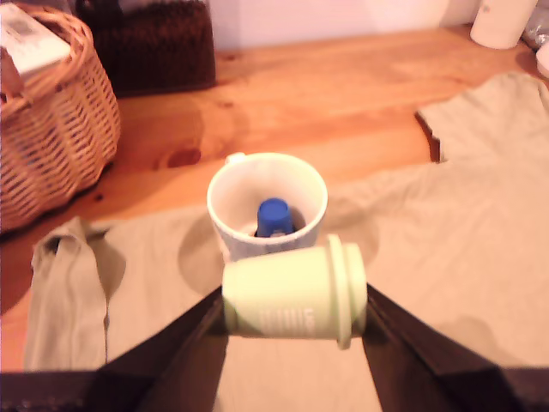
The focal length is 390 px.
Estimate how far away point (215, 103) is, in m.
0.47
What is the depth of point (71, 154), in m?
0.32
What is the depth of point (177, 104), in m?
0.46
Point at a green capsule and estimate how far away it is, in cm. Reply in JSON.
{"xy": [296, 293], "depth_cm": 10.9}
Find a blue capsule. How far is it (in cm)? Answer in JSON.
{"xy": [274, 217], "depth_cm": 28.2}
